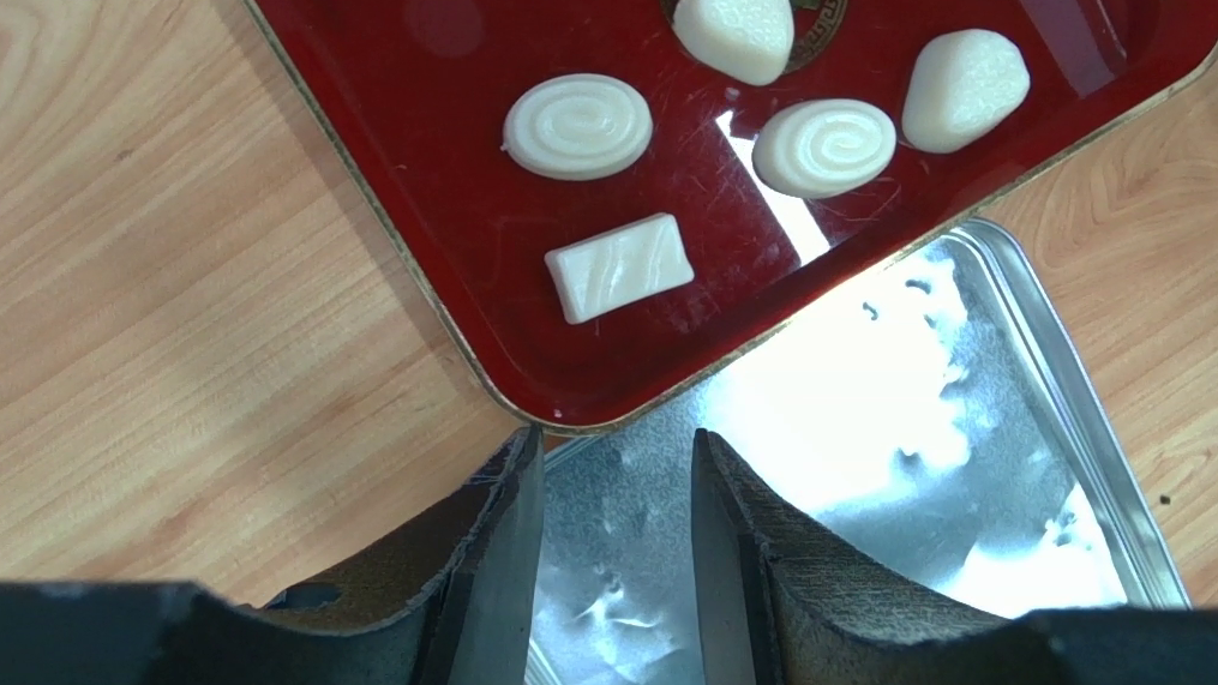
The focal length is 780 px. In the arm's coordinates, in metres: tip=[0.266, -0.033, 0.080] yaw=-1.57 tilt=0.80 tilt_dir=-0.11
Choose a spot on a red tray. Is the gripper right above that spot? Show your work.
Red tray: at (426, 12)
Spot straight below the gripper: (593, 409)
Offset right in the picture ≈ -0.044 m
Offset up in the picture ≈ 0.103 m
Picture right, in the arm's axes = (cos(yaw), sin(yaw)) = (cos(-1.57), sin(-1.57)) = (0.001, -1.000)
Picture up, in the arm's axes = (-sin(yaw), cos(yaw)) = (1.000, 0.001)
Move = offset right × picture right + offset up × picture up = -0.044 × (0.001, -1.000) + 0.103 × (1.000, 0.001) = (0.103, 0.044) m
New position = tip + move = (0.266, -0.033) + (0.103, 0.044) = (0.369, 0.011) m
Distance to move = √(0.103² + 0.044²) = 0.112 m
Lined up (within 0.02 m)? 0.112 ≥ 0.02, so no
